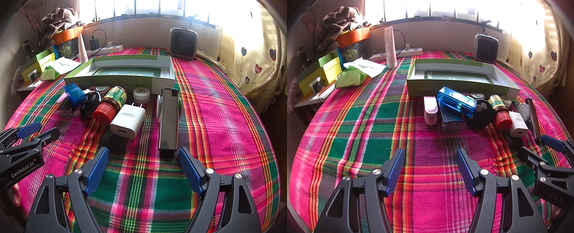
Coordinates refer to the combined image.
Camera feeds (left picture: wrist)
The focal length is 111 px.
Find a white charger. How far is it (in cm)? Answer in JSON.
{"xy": [128, 121], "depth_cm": 12.9}
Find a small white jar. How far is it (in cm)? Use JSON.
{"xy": [142, 95], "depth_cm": 16.6}
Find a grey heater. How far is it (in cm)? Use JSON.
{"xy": [183, 44], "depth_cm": 33.4}
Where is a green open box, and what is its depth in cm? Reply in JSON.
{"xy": [118, 81], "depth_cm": 18.7}
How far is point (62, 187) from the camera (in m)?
0.05
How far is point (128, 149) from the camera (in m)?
0.12
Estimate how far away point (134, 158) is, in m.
0.12
